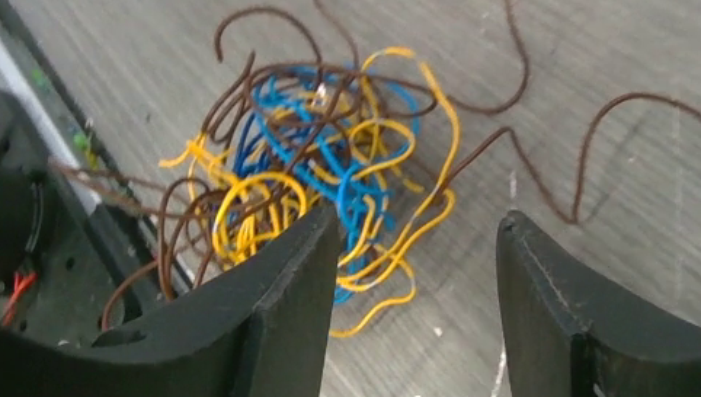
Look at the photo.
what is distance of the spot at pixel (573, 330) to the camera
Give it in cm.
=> 8
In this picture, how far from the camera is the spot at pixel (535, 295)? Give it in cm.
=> 10
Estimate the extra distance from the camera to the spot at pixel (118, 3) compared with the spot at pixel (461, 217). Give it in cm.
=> 15
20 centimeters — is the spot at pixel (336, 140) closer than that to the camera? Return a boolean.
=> False
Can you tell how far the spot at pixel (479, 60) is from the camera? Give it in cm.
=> 23
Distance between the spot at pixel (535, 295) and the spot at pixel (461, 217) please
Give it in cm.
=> 13
